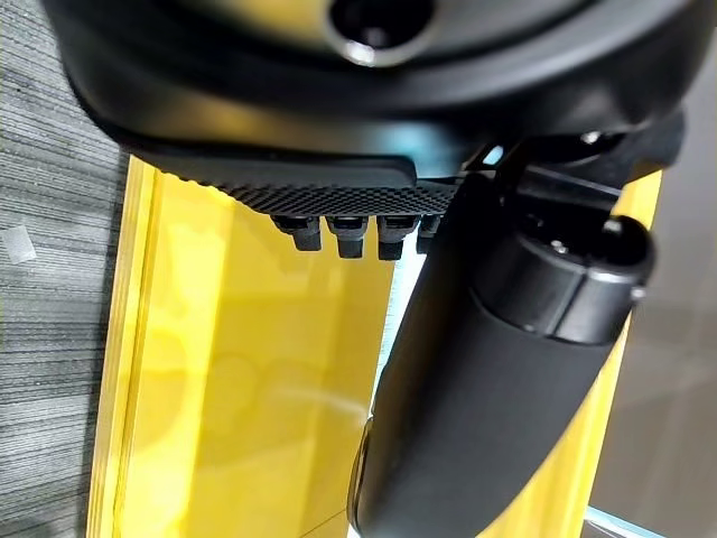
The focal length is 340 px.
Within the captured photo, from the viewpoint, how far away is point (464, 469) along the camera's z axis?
0.063 metres

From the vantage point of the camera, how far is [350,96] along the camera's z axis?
4.4cm

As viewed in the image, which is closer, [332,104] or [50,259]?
[332,104]

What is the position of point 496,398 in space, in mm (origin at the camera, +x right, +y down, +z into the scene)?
(19, 18, 54)

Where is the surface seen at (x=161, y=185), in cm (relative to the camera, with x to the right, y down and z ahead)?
(-23.4, -10.5, 37.1)

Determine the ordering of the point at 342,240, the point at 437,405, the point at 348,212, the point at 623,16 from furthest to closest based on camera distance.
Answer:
the point at 342,240
the point at 348,212
the point at 437,405
the point at 623,16

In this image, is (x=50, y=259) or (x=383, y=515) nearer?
(x=383, y=515)

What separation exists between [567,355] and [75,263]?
606 mm

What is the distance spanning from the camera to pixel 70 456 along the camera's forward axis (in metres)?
0.487

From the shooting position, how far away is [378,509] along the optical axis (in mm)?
76

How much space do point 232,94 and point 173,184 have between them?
1.332ft

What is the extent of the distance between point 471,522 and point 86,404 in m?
0.632

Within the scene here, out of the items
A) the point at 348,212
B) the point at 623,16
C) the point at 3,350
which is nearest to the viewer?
the point at 623,16

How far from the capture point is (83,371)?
19.22 inches

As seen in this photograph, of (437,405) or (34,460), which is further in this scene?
(34,460)

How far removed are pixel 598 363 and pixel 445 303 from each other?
24mm

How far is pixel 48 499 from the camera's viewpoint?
46.9cm

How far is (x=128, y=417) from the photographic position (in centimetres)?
36.8

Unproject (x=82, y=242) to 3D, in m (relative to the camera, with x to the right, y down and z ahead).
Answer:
(-0.406, -0.054, 0.468)

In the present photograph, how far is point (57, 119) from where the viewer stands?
0.425 metres

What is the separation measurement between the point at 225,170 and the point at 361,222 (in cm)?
6.9

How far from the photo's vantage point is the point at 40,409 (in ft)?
1.475

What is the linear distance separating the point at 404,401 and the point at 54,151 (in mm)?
586
